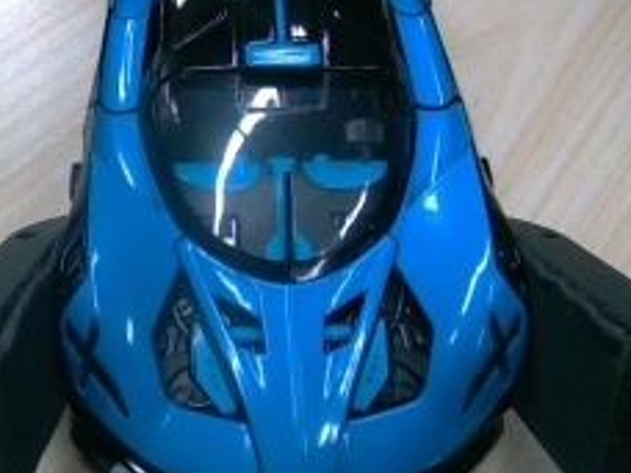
The blue toy car seen at (286, 230) lies at roughly 80mm from the camera.
Measured from the camera, the spot at (383, 421) is 75mm away.
Between the spot at (546, 128) and the spot at (128, 15), the more distant from the lens is the spot at (546, 128).
Relative to the camera, the spot at (225, 230) sits at a depth of 80mm.
